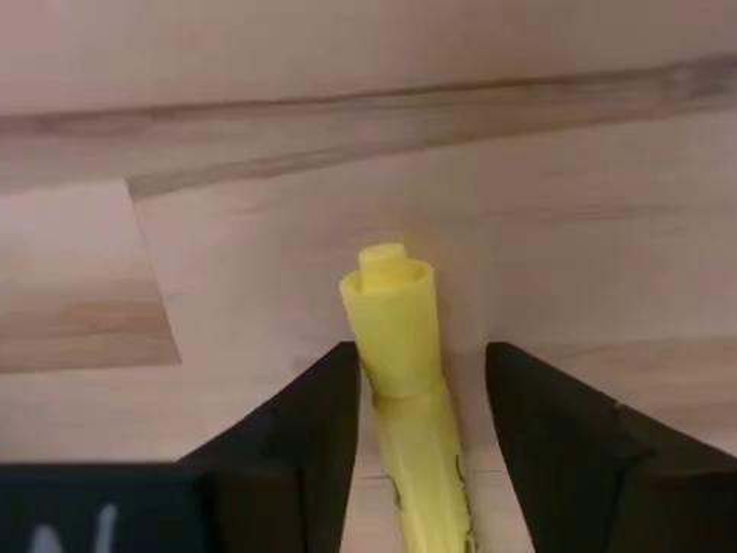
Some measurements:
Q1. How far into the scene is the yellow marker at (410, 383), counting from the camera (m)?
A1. 0.098 meters

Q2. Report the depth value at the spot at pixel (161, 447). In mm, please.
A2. 131 millimeters

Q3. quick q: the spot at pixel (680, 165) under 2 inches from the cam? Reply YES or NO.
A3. NO

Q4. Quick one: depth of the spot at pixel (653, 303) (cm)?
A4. 9.3 centimeters

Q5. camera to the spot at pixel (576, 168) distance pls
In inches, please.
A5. 3.5 inches

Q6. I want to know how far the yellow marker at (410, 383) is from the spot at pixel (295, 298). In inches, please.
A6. 1.2 inches

